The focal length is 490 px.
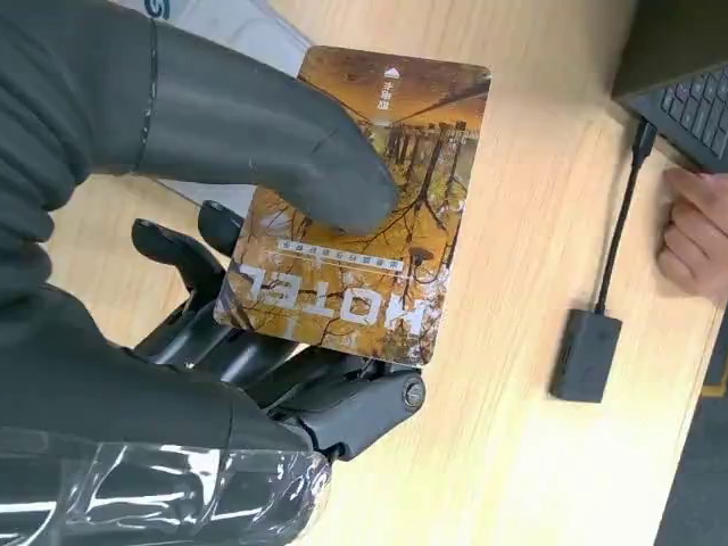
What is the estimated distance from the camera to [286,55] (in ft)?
0.730

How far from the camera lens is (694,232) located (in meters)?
0.387

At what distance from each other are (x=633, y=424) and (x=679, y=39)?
1.059ft

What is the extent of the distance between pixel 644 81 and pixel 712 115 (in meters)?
0.124

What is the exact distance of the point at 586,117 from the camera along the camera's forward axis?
349 millimetres

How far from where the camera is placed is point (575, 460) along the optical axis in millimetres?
405

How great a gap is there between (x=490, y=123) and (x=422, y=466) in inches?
8.96

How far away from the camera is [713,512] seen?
2.238 m

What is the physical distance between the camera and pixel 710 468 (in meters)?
2.163

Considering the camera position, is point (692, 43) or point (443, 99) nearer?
point (443, 99)

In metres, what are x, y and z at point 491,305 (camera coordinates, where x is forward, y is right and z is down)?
(0.333, 0.088, 0.022)

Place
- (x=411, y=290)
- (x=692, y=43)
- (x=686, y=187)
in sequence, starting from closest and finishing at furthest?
(x=411, y=290), (x=692, y=43), (x=686, y=187)

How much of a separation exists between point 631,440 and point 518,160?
29.7cm

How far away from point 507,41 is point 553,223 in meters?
0.128

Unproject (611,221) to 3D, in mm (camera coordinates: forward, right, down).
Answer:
(382, 197, -41)

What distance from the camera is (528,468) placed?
0.378 meters

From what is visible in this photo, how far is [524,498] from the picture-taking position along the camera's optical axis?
38.2 centimetres

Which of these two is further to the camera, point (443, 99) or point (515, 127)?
point (515, 127)

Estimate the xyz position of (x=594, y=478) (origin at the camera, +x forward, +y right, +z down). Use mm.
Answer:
(422, 204, 182)

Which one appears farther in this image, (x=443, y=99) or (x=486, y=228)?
(x=486, y=228)

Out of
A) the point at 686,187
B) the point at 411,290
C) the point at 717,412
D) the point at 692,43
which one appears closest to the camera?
the point at 411,290

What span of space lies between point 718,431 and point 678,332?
225.8cm

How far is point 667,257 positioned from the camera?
409 millimetres
